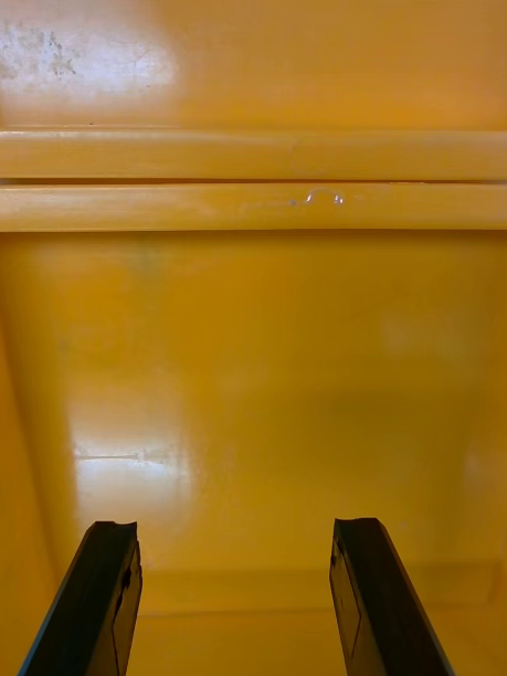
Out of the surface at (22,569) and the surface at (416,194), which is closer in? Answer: The surface at (416,194).
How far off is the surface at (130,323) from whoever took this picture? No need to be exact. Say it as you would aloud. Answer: Twenty-two centimetres.
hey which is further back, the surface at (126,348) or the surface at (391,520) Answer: The surface at (391,520).
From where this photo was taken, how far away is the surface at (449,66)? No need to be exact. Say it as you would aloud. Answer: Nineteen centimetres.
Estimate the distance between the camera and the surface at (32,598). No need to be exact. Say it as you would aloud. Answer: Twenty-five centimetres.
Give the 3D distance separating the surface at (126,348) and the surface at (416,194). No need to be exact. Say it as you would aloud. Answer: Sixteen centimetres.
